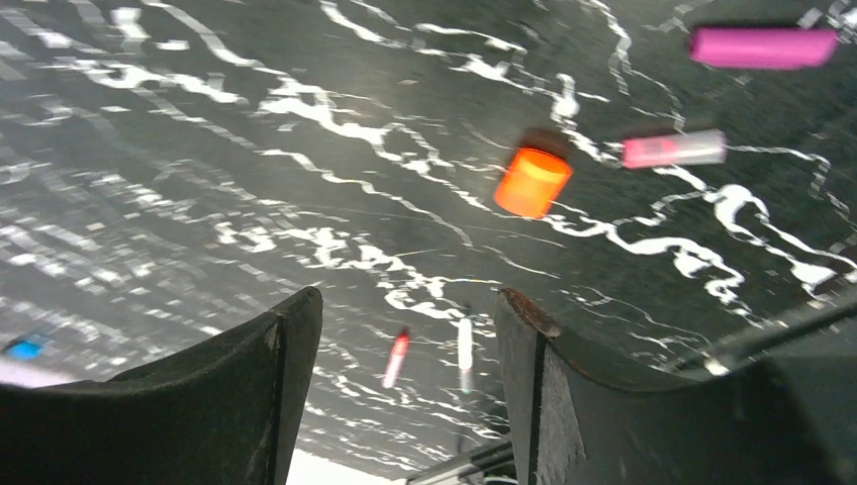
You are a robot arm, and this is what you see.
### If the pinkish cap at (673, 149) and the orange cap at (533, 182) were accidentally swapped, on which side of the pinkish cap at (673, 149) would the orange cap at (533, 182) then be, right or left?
right

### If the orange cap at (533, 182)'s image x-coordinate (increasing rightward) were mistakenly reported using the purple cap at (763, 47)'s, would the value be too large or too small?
too large

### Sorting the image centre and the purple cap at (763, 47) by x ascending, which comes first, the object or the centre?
the centre

